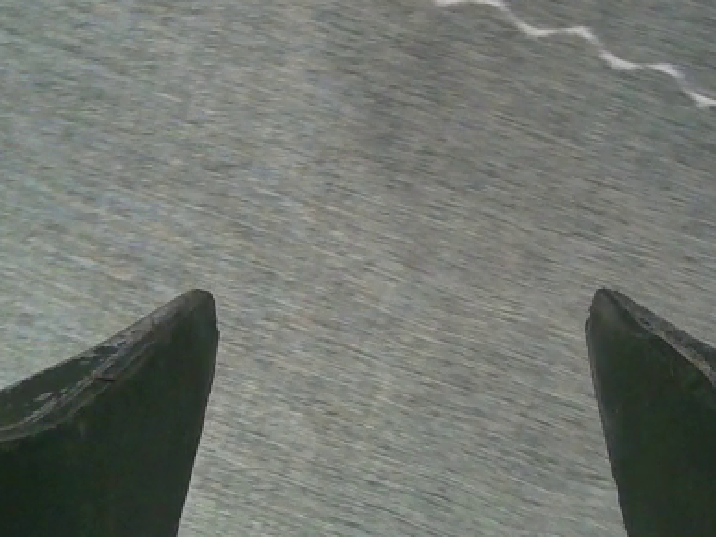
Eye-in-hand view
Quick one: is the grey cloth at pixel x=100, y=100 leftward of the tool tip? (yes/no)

yes

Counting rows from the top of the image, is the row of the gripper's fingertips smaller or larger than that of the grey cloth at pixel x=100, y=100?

larger

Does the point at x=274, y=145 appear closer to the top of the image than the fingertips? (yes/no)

yes

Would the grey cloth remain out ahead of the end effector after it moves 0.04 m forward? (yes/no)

yes

